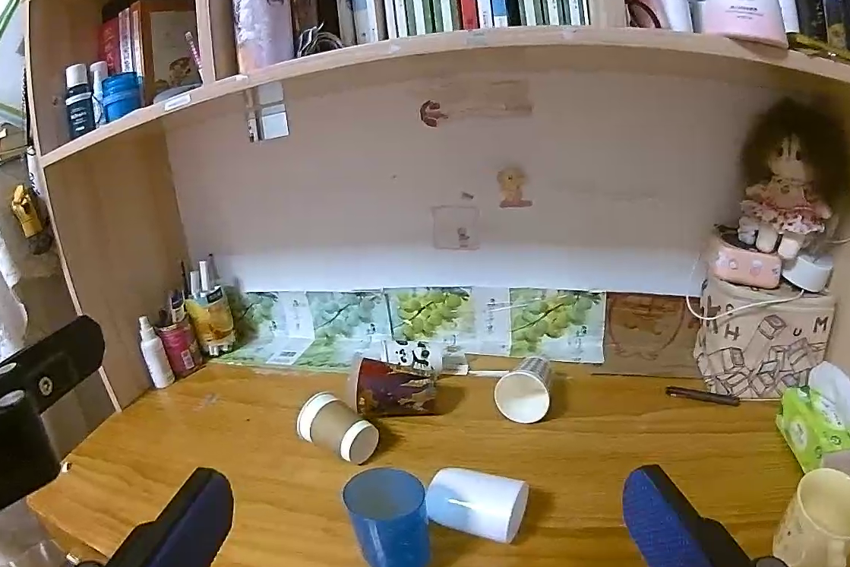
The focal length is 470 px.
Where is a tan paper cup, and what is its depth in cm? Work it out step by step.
Pixel: (337, 423)
Opposite edges: (300, 409), (377, 448)
Apparent size = sqrt((377 - 300)^2 + (448 - 409)^2) = 86 px
Actual size ≈ 10.3 cm
Depth = focal length * actual size / apparent size = 470 * 10.3 / 86 = 56.3 cm
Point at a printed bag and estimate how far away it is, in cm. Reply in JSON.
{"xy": [765, 350], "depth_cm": 51.5}
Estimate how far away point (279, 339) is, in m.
0.87
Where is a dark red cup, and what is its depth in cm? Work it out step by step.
Pixel: (396, 389)
Opposite edges: (352, 383), (435, 400)
Apparent size = sqrt((435 - 352)^2 + (400 - 383)^2) = 85 px
Actual size ≈ 10.7 cm
Depth = focal length * actual size / apparent size = 470 * 10.7 / 85 = 59.2 cm
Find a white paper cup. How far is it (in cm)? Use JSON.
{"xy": [523, 389], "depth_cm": 57.1}
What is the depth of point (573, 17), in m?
0.40
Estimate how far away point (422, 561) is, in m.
0.38
